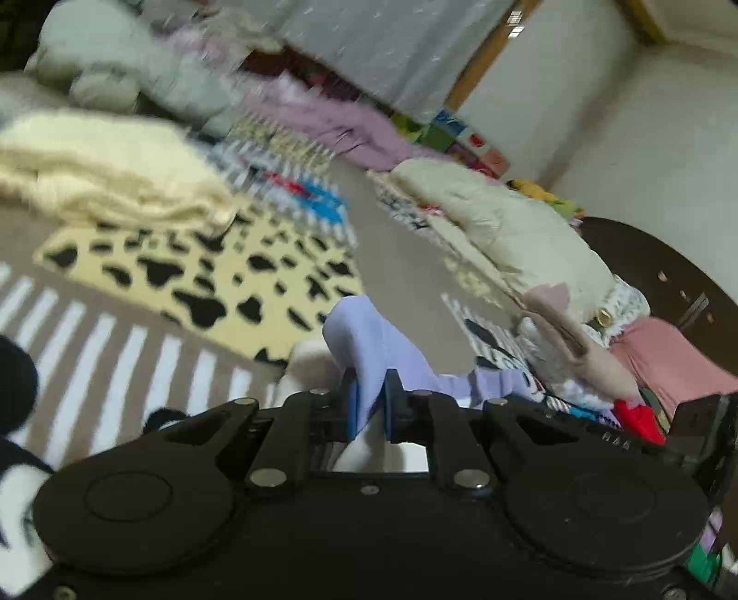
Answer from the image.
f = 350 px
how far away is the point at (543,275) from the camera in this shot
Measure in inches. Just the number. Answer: 32.1
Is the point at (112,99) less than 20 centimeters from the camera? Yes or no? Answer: no
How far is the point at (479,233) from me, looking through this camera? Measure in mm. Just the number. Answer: 895
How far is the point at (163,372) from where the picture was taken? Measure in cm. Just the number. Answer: 16.5
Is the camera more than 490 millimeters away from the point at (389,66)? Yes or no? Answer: yes
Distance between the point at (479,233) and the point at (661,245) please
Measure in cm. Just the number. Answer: 88.6
